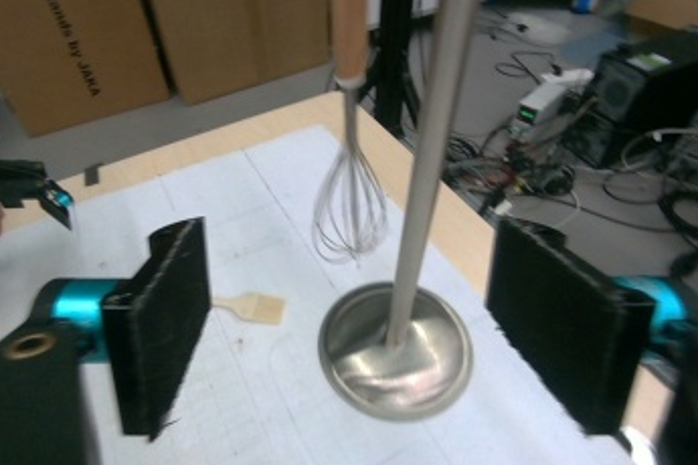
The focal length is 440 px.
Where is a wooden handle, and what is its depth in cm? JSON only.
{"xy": [346, 63], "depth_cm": 18.9}
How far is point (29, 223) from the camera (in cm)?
58.6
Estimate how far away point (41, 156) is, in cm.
175.3
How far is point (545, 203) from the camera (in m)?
1.423
